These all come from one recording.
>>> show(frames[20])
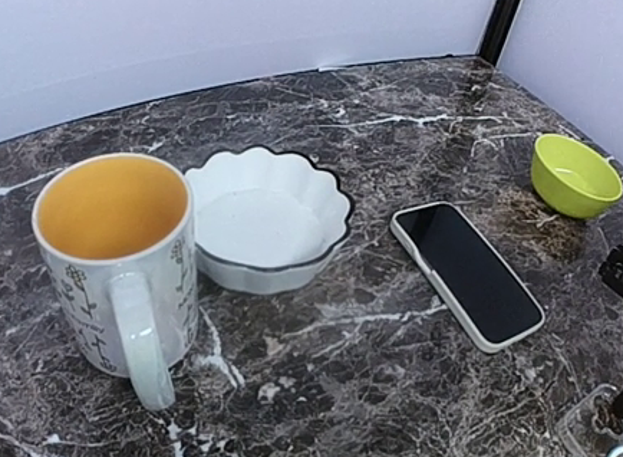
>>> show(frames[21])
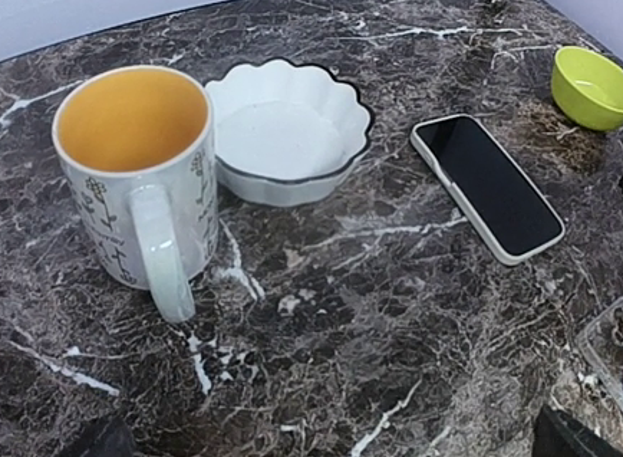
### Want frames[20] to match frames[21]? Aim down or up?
Down

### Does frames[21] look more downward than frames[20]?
Yes

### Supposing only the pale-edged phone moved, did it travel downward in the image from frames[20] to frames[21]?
No

